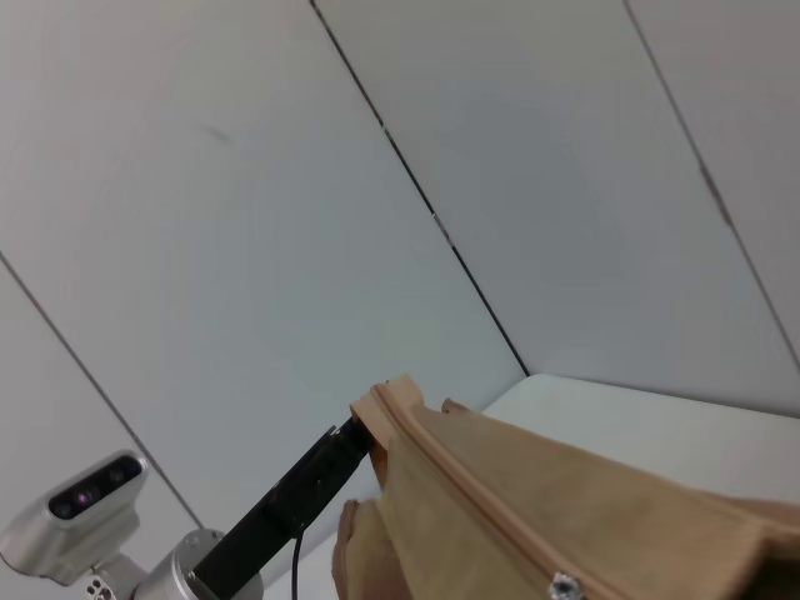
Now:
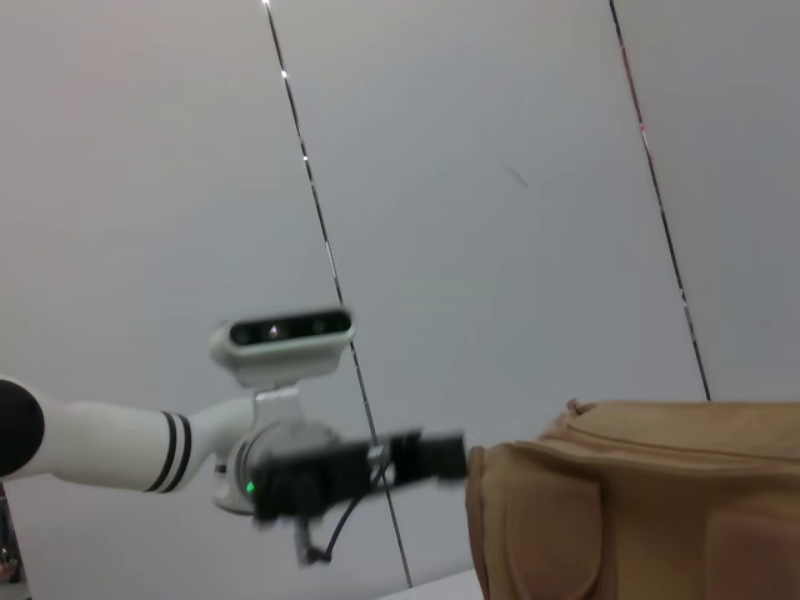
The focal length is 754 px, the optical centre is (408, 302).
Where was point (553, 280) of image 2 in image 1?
[293, 233]
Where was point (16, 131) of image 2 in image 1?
out of view
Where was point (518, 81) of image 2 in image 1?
[176, 24]
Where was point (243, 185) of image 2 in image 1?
out of view
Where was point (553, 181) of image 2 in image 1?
[256, 127]
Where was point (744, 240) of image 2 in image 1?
[463, 140]
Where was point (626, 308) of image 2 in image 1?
[377, 236]
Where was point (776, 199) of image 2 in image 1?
[479, 93]
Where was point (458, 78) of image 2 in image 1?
[103, 38]
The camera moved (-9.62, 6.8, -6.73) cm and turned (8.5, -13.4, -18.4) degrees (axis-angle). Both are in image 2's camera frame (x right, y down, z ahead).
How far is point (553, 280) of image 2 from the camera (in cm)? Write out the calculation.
Same point in image 1: (293, 233)
Lens distortion: small
With the camera's turn undone = (293, 233) rotated by (-8.5, 13.4, 18.4) degrees = (477, 339)
Shift in x = 477 − 553 = -76 px
Pixels from centre = 477 − 408 = 69 px
Depth = (focal length × move right − pixels from centre × move ahead) ÷ shift = (754 × (-9.62) − 69 × (-6.73)) ÷ (-76) = (-7253.48 − (-464.37)) ÷ (-76) = -6789.11 ÷ (-76) = 89.3 cm
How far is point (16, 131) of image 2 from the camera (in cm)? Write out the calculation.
Same point in image 1: out of view, so can't triangulate
Depth ≈ 80.7 cm
